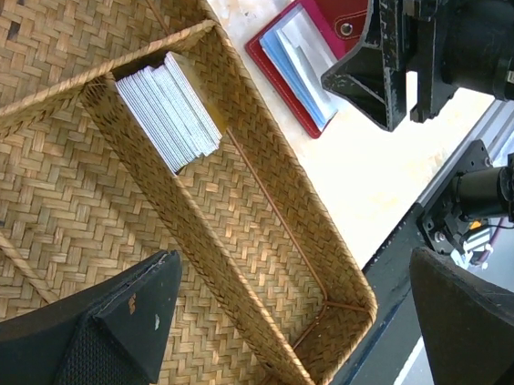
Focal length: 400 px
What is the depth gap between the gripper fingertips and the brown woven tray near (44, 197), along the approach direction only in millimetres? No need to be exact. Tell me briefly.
Approximately 73 mm.
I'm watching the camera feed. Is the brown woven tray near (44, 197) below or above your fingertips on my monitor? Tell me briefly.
The brown woven tray near (44, 197) appears above the fingertips in the photo.
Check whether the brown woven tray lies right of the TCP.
no
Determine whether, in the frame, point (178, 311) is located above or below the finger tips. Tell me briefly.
Point (178, 311) appears below the finger tips in the frame.
